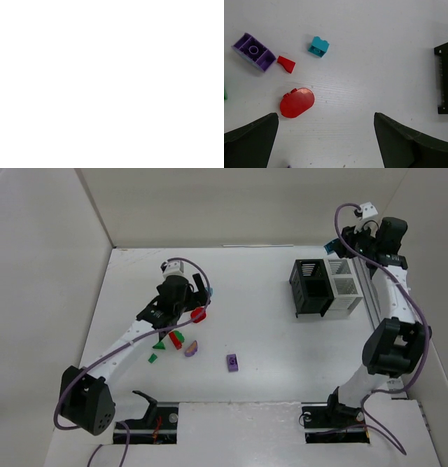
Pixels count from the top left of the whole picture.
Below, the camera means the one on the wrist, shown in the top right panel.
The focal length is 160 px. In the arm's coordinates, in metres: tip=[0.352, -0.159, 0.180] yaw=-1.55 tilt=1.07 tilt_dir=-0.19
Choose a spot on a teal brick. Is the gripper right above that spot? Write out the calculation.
Teal brick: pixel (318, 46)
Where the gripper would land: (297, 119)
Error right in the image ≈ 0.032 m
Error up in the image ≈ 0.133 m
Image right, in the arm's axes = (cos(yaw), sin(yaw)) = (cos(-1.55), sin(-1.55)) = (0.021, -1.000)
Image up, in the arm's axes = (-sin(yaw), cos(yaw)) = (1.000, 0.021)
Move = error right × image right + error up × image up = 0.032 × (0.021, -1.000) + 0.133 × (1.000, 0.021) = (0.134, -0.029) m
New position = tip + move = (0.352, -0.159) + (0.134, -0.029) = (0.486, -0.188) m
Length of the move = √(0.134² + (-0.029)²) = 0.137 m
Lined up (within 0.02 m)? 0.137 ≥ 0.02, so no
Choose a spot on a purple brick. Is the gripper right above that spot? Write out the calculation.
Purple brick: pixel (253, 52)
Where the gripper would land: (297, 119)
Error right in the image ≈ -0.078 m
Error up in the image ≈ 0.108 m
Image right, in the arm's axes = (cos(yaw), sin(yaw)) = (cos(-1.55), sin(-1.55)) = (0.021, -1.000)
Image up, in the arm's axes = (-sin(yaw), cos(yaw)) = (1.000, 0.021)
Move = error right × image right + error up × image up = -0.078 × (0.021, -1.000) + 0.108 × (1.000, 0.021) = (0.106, 0.080) m
New position = tip + move = (0.352, -0.159) + (0.106, 0.080) = (0.458, -0.079) m
Length of the move = √(0.106² + 0.080²) = 0.133 m
Lined up (within 0.02 m)? 0.133 ≥ 0.02, so no
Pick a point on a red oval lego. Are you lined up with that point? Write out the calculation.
Red oval lego: pixel (297, 103)
Where the gripper would land: (297, 119)
Error right in the image ≈ -0.004 m
Error up in the image ≈ 0.027 m
Image right, in the arm's axes = (cos(yaw), sin(yaw)) = (cos(-1.55), sin(-1.55)) = (0.021, -1.000)
Image up, in the arm's axes = (-sin(yaw), cos(yaw)) = (1.000, 0.021)
Move = error right × image right + error up × image up = -0.004 × (0.021, -1.000) + 0.027 × (1.000, 0.021) = (0.027, 0.005) m
New position = tip + move = (0.352, -0.159) + (0.027, 0.005) = (0.379, -0.154) m
Length of the move = √(0.027² + 0.005²) = 0.027 m
Lined up (within 0.02 m)? 0.027 ≥ 0.02, so no
